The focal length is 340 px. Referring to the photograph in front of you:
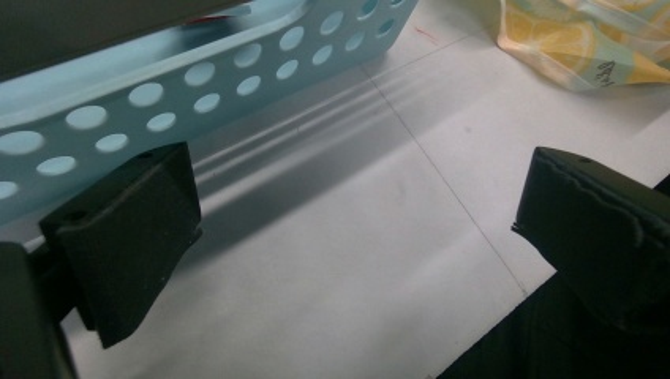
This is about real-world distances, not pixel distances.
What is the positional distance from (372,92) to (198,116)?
74mm

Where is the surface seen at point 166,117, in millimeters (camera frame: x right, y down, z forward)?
(-51, -22, 103)

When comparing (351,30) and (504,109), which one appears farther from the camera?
(504,109)

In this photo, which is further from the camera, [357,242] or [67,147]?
[357,242]

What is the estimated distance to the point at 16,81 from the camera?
120mm

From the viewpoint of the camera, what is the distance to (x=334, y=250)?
4.86 inches

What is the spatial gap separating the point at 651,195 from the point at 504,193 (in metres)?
0.083

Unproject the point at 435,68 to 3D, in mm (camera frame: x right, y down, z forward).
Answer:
(47, -57, 161)

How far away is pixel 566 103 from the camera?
0.555 ft

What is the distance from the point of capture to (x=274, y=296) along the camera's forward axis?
11.5 centimetres

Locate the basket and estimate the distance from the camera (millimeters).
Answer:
[198,87], 99 millimeters

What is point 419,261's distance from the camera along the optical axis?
128mm

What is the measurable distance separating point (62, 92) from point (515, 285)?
0.599 feet

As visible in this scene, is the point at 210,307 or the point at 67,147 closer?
the point at 67,147

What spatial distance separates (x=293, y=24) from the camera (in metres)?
0.095

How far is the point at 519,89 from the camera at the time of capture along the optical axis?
0.167 meters

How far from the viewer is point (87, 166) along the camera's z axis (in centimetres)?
10.2

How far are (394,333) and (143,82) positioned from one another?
0.349ft
